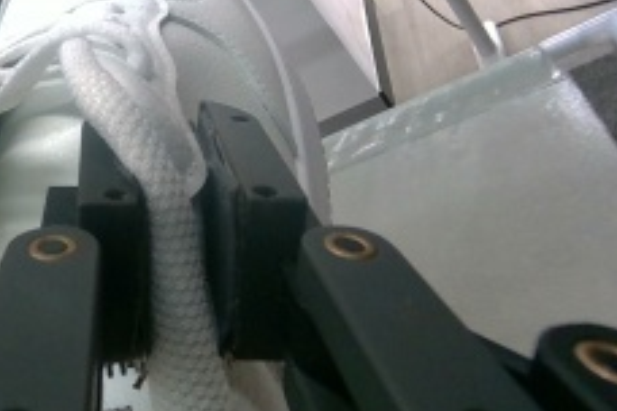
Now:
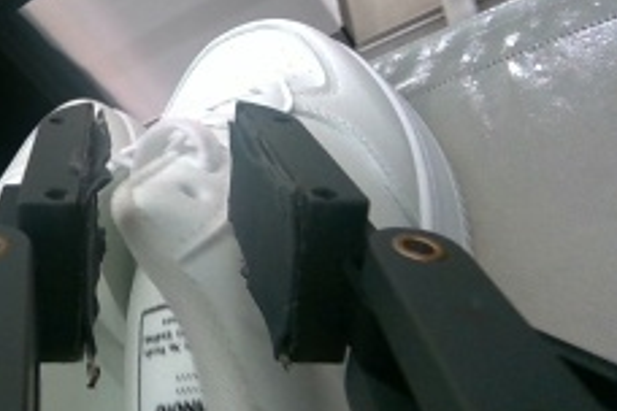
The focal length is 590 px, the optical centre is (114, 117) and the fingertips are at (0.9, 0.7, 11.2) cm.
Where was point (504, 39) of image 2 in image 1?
[435, 115]
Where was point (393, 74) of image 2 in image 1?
[357, 140]
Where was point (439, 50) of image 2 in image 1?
[390, 123]
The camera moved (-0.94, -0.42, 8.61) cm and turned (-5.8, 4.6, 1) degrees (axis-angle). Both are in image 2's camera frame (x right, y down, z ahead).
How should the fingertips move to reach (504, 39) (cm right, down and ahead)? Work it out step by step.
Same point in image 1: (435, 115)
Lens distortion: small
Without the rotation = (435, 115) rotated by (5.8, -4.6, -1) degrees = (377, 51)
Parallax in x = 377 - 504 = -127 px
Pixels from centre = 377 - 114 = 263 px
Depth = (focal length * move right - pixels from centre * move ahead) / parallax = (590 * (-0.94) - 263 * 8.61) / (-127) = (-554.6 - 2264.43) / (-127) = -2819.03 / (-127) = 22.2 cm
Right of the camera = (x - centre x) * depth / focal length = (504 - 114) * 22.2 / 590 = 14.7 cm
Down from the camera = (y - centre y) * depth / focal length = (39 - 117) * 22.2 / 590 = -2.9 cm
From the fingertips = (right, down, depth) - fingertips = (14.7, -2.9, 22.2) - (0.9, 0.7, 11.2) = (13.8, -3.6, 11.0) cm
Would closing now pinch that exact spot? no
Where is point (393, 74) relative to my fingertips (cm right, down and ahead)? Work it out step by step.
Same point in image 1: (357, 140)
Lens distortion: small
Without the rotation = (357, 140) rotated by (5.8, -4.6, -1) degrees = (303, 77)
Parallax in x = 303 - 393 = -90 px
Pixels from centre = 303 - 114 = 189 px
Depth = (focal length * move right - pixels from centre * move ahead) / parallax = (590 * (-0.94) - 189 * 8.61) / (-90) = (-554.6 - 1627.29) / (-90) = -2181.89 / (-90) = 24.2 cm
Right of the camera = (x - centre x) * depth / focal length = (393 - 114) * 24.2 / 590 = 11.4 cm
Down from the camera = (y - centre y) * depth / focal length = (74 - 117) * 24.2 / 590 = -1.8 cm
From the fingertips = (right, down, depth) - fingertips = (11.4, -1.8, 24.2) - (0.9, 0.7, 11.2) = (10.5, -2.5, 13.0) cm
Would closing now pinch that exact spot? no
